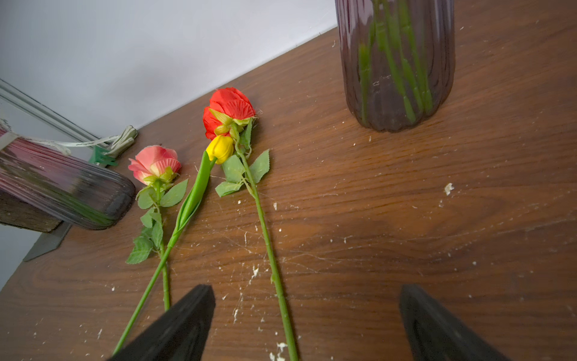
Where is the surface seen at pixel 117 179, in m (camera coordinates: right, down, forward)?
(-0.338, -0.002, 0.385)

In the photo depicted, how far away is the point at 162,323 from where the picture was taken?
0.240 feet

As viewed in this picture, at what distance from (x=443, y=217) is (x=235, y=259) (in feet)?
0.66

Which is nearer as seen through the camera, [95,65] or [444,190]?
[444,190]

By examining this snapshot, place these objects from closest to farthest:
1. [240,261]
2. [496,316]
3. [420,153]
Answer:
1. [496,316]
2. [420,153]
3. [240,261]

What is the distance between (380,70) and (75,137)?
3.167 ft

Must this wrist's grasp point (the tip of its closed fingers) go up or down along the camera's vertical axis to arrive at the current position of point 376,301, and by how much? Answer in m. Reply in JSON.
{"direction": "down", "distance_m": 0.033}

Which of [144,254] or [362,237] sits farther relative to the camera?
[144,254]

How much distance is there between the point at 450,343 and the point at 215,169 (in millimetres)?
332

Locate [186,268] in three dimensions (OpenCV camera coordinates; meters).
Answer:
(-0.133, 0.102, 0.250)

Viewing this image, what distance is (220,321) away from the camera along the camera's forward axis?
0.20 meters

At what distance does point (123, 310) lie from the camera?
26.2 centimetres

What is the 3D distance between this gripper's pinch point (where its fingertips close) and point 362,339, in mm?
84

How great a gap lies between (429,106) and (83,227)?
1.828ft

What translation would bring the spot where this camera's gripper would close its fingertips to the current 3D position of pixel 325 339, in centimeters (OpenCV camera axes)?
(2.3, 6.0, 5.5)

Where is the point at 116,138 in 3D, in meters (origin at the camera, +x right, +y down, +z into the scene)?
(-0.588, -0.130, 0.667)

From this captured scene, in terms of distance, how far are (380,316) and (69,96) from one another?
2.937 feet

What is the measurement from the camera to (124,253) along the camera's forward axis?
32.6 centimetres

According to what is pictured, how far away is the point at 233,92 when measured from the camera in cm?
34.0

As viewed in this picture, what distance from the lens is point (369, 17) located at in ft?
0.49

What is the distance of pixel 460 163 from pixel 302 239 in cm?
15.2

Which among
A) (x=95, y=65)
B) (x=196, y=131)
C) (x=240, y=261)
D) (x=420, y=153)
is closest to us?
(x=420, y=153)

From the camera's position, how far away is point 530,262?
12.5 centimetres

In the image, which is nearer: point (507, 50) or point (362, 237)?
point (362, 237)

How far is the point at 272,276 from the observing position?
0.19m

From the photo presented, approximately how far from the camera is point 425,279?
14.3cm

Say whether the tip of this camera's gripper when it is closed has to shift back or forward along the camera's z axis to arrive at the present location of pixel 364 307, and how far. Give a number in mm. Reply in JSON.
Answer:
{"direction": "forward", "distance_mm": 55}
